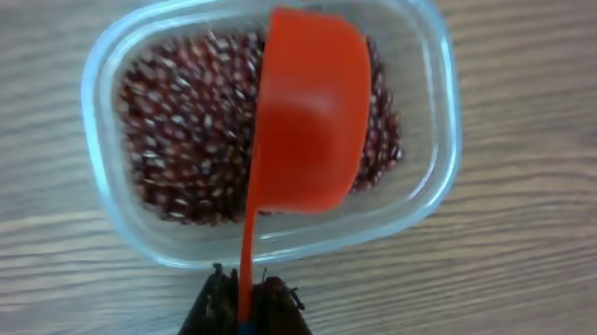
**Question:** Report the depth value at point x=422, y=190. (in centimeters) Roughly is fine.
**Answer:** 19 centimeters.

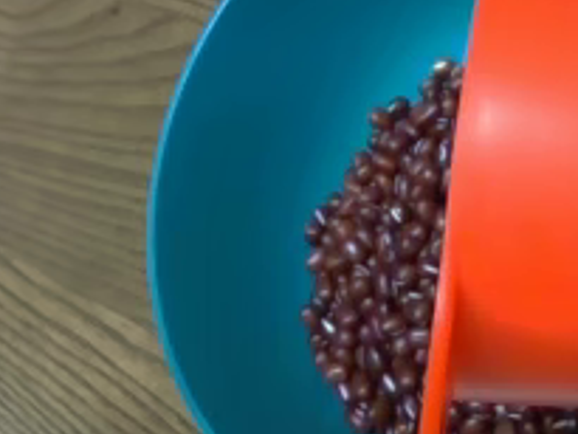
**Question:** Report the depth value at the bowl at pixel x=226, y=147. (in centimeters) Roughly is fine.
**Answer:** 25 centimeters.

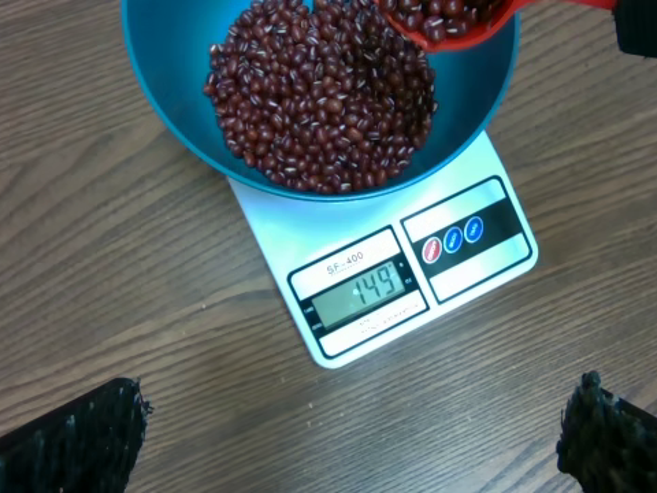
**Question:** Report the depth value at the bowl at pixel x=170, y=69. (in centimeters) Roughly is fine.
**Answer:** 21 centimeters.

